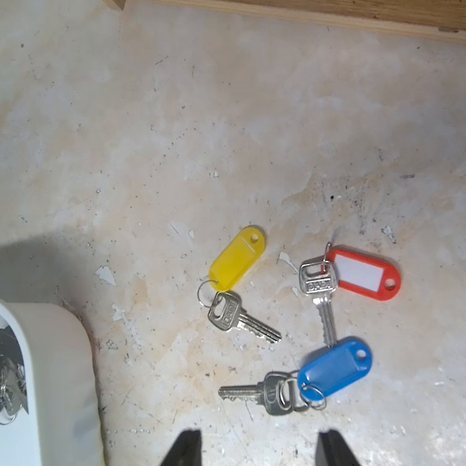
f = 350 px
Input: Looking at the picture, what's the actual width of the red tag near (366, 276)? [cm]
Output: Probably around 2.2 cm.
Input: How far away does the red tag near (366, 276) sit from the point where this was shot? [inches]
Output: I'd say 8.4 in.
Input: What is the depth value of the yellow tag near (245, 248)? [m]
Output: It's roughly 0.236 m from the lens.
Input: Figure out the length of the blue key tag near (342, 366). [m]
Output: 0.048 m, roughly.
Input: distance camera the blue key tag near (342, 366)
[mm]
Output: About 214 mm.
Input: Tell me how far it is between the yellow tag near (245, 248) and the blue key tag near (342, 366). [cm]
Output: About 9.3 cm apart.
